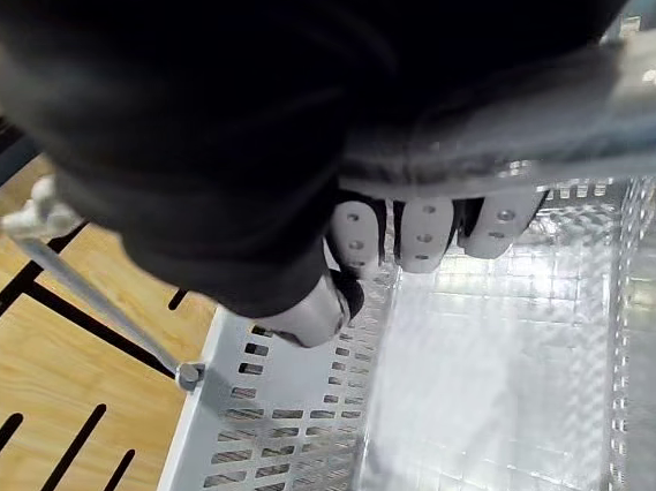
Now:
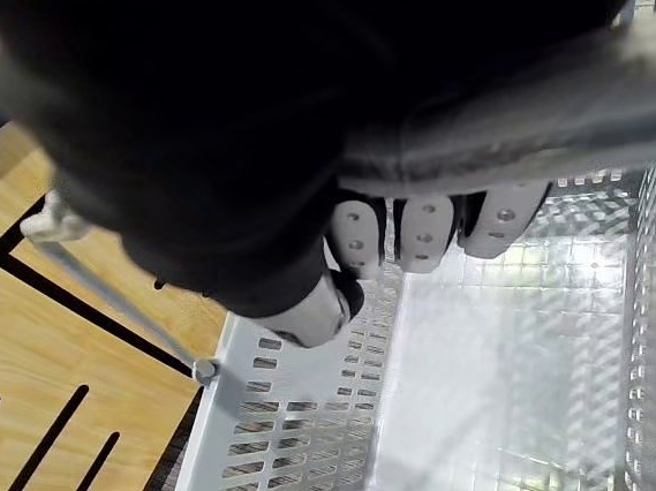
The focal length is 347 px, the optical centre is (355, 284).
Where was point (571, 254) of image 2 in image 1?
[562, 266]
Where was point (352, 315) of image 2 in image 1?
on the gripper
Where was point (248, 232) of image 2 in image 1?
on the gripper
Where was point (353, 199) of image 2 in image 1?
on the gripper
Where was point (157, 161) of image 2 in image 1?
on the gripper
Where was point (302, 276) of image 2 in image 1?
on the gripper
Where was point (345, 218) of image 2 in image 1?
on the gripper
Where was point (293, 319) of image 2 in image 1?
on the gripper
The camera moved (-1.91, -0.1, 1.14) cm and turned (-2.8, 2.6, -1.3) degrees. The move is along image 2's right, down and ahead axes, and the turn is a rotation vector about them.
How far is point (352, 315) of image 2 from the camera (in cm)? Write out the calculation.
In image 1: it moves with the camera, so can't triangulate
Depth ≈ 12.4 cm
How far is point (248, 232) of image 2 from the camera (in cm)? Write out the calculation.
In image 1: it moves with the camera, so can't triangulate
Depth ≈ 6.2 cm
